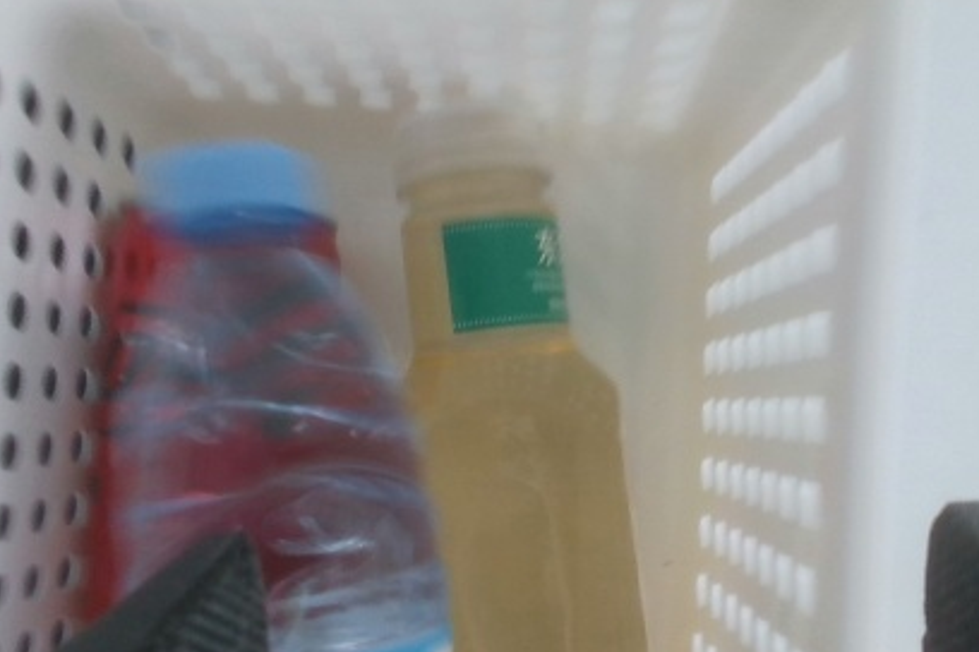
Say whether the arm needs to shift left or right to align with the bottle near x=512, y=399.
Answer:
left
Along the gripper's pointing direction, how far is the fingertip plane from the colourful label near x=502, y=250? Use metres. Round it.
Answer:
0.15
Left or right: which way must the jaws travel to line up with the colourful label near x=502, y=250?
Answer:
left
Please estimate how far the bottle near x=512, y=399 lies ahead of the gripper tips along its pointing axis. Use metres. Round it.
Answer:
0.13
